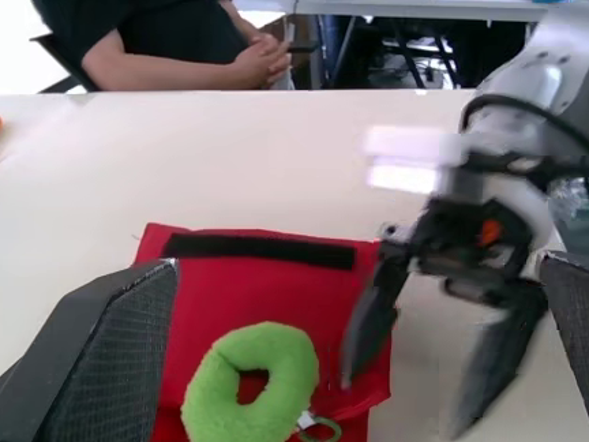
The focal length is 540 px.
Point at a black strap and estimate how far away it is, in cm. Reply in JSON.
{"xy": [330, 255], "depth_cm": 35.9}
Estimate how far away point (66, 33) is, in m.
0.926
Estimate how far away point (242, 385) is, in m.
0.282
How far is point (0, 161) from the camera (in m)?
0.610
